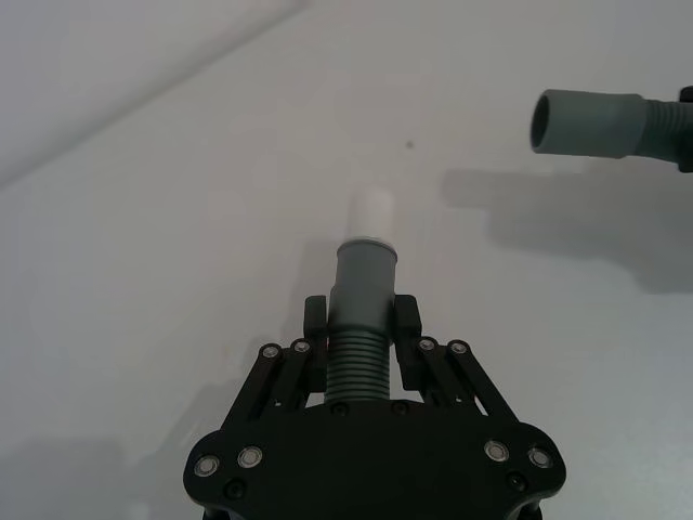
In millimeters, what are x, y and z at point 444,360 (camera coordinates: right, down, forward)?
(33, 33, 143)

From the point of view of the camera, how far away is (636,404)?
172 mm

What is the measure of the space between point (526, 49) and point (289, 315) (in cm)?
24.1

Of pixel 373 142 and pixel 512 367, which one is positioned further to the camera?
pixel 373 142

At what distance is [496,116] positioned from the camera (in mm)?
250

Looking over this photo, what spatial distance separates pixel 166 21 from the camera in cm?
29.4

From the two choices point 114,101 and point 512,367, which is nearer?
point 512,367

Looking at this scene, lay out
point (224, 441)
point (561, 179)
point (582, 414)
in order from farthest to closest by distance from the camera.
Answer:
point (561, 179), point (582, 414), point (224, 441)

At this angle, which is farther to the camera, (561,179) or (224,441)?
(561,179)

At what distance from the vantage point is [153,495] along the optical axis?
0.550 feet

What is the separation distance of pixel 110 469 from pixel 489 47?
0.320 meters

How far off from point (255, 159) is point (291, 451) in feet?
0.602

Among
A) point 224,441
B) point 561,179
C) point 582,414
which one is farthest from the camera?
point 561,179

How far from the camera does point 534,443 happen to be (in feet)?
0.341

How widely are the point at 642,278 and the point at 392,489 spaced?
0.178m

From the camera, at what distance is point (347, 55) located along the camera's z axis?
280mm

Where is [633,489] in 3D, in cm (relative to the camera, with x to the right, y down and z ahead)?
(10.6, 8.4, 15.6)

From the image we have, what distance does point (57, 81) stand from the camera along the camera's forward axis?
0.273m

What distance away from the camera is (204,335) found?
20.0cm

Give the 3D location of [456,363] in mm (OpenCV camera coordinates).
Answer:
(37, 34, 143)

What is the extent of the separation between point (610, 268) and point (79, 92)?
331mm

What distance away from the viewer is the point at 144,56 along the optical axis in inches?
11.37
